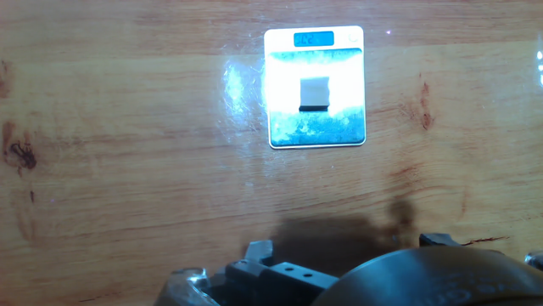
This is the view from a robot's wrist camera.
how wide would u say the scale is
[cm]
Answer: about 10.7 cm
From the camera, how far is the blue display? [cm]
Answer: about 41.2 cm
